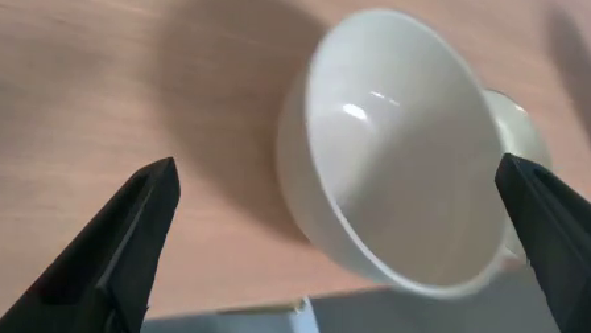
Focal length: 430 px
Need depth of point 343,176 from the camera.
=> 25.7 centimetres
Need depth of point 181,7 from the camera.
=> 23.2 centimetres
Need depth of point 370,185 from the camera.
=> 26.5 centimetres
